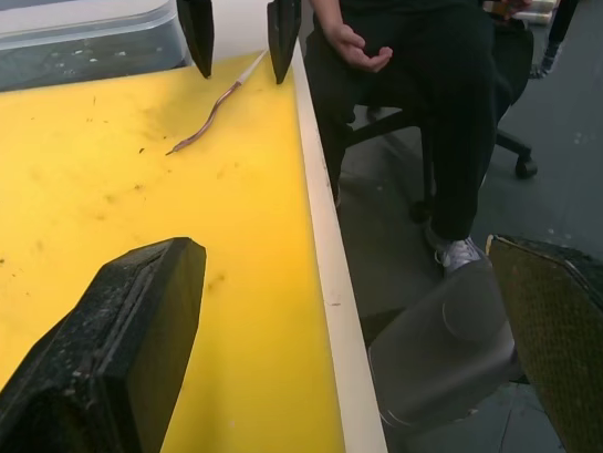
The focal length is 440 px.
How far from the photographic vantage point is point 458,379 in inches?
13.85

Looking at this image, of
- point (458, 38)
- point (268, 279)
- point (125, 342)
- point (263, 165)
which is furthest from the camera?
point (458, 38)

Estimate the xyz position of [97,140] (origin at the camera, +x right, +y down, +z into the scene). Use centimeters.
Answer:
(-13.0, -5.5, 27.6)

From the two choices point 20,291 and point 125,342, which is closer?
point 125,342

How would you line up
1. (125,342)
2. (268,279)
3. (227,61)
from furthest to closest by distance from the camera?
(227,61) > (268,279) > (125,342)

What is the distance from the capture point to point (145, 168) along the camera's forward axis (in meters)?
0.252

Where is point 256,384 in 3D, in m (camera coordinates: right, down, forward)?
(-0.017, 0.059, 0.163)

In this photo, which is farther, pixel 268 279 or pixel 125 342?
pixel 268 279

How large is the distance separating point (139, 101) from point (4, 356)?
0.185 m

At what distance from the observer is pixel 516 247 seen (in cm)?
9.1

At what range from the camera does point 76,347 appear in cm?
6.1

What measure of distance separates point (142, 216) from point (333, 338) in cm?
12.0

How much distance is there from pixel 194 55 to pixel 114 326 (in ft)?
0.916

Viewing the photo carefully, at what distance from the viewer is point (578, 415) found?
2.76 inches

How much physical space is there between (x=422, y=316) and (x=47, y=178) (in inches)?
12.06

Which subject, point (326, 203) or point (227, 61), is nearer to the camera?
point (326, 203)

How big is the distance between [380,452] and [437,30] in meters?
0.914

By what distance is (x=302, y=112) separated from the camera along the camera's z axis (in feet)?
0.915

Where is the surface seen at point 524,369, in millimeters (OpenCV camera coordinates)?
(45, 29, 88)

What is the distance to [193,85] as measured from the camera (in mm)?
309

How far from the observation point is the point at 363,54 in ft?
2.874

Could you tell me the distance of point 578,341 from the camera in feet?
0.228

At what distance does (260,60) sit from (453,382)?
295 mm
